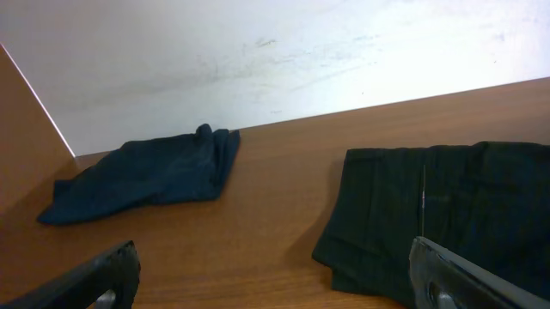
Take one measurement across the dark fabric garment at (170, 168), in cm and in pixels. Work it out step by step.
Actual span ≈ 32.1 cm
Edge pixels: (54, 188), (235, 157)
Apparent span = √((235 − 54)² + (188 − 157)²) = 184 px
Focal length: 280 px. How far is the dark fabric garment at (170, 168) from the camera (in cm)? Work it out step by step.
Distance = focal length × actual span / apparent span = 280 × 32.1 / 184 = 48.8 cm
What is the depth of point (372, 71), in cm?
57.6
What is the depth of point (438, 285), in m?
0.078
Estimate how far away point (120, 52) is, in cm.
57.8
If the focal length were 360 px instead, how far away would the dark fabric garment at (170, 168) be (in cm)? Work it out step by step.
Distance = focal length × actual span / apparent span = 360 × 32.1 / 184 = 62.8 cm
